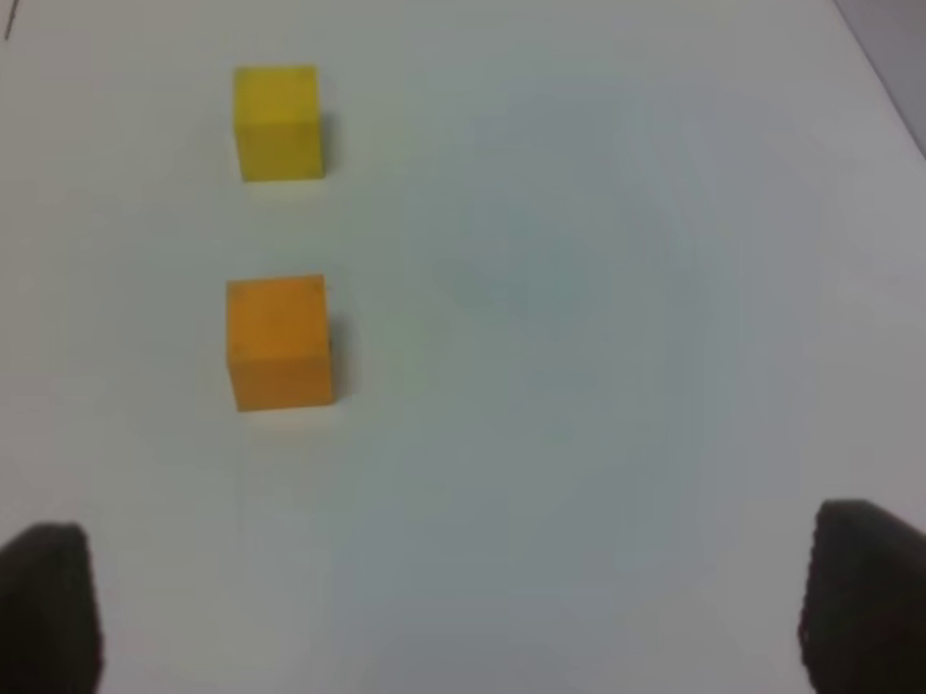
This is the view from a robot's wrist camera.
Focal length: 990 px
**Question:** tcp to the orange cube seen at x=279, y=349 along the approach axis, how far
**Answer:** The orange cube seen at x=279, y=349 is 24.9 centimeters ahead.

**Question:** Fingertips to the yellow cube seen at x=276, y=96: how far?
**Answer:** Estimated at 37.9 centimeters.

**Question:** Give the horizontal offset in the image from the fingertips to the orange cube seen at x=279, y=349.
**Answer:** Maybe 4.4 centimeters left.

